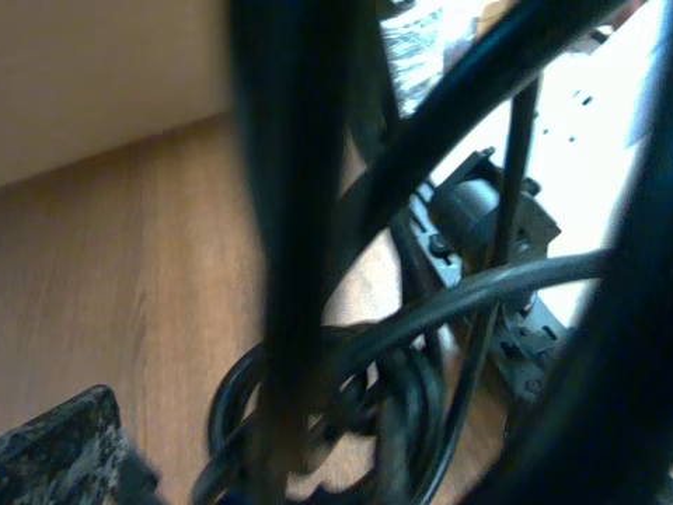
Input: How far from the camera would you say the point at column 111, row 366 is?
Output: That's 48.2 cm.
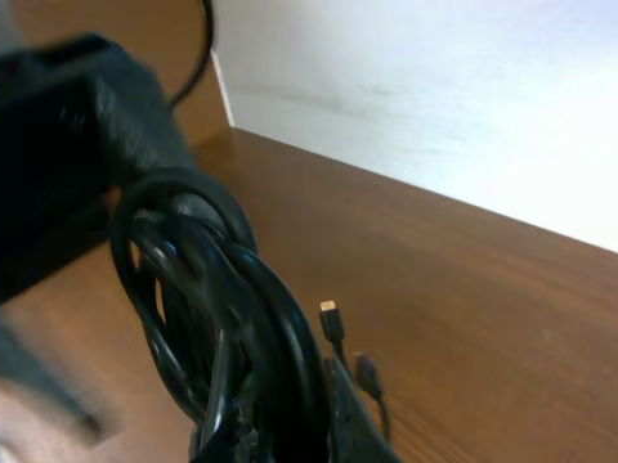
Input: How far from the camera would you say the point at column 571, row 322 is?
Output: That's 50.9 cm.
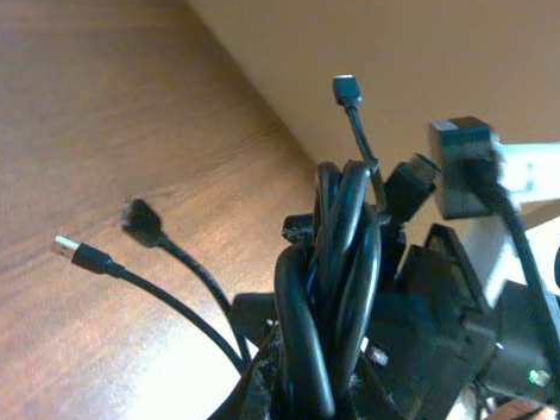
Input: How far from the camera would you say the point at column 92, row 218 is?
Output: That's 45.7 cm.
